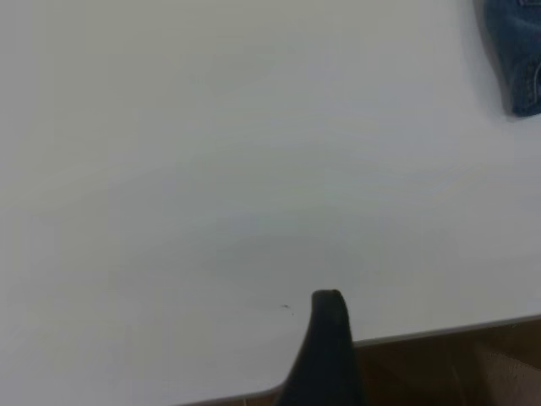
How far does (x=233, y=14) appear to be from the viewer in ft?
1.745

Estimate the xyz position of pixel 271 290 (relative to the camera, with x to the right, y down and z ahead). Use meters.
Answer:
(-0.004, 0.064, 0.408)

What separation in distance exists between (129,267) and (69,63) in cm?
22.5

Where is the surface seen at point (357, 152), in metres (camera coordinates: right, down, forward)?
(0.073, -0.051, 0.468)

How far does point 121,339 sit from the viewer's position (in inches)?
15.50

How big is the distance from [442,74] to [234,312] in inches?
11.69

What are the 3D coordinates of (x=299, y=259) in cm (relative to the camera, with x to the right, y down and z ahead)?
(1.9, 4.1, 42.1)

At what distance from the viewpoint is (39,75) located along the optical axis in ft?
1.660

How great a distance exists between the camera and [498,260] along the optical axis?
0.410 meters

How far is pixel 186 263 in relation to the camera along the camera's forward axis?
424 millimetres

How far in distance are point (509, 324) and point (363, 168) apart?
172 mm

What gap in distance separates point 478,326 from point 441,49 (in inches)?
10.60

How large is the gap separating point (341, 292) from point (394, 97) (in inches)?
7.78

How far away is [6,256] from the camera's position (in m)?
0.435

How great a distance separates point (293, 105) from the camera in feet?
1.596

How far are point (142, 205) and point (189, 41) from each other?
180mm

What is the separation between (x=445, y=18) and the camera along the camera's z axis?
52.2 centimetres

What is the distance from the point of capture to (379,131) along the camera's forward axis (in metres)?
0.473
